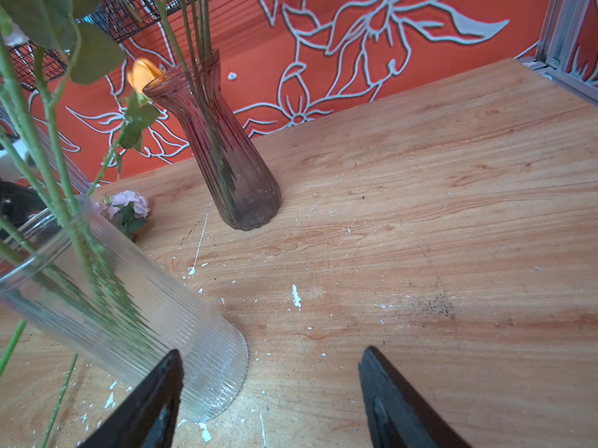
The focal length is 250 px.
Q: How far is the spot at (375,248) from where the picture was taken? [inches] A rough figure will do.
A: 12 in.
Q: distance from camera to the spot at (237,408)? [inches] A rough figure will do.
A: 9 in.
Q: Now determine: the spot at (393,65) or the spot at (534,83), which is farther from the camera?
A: The spot at (393,65).
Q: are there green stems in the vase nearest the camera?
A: Yes, several green stems are standing in it.
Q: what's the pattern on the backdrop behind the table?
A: It has pale outlined flowers and swirling lines.
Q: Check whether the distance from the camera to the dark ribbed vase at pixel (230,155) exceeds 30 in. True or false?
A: False.
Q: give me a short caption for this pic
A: Two vases on a wooden table
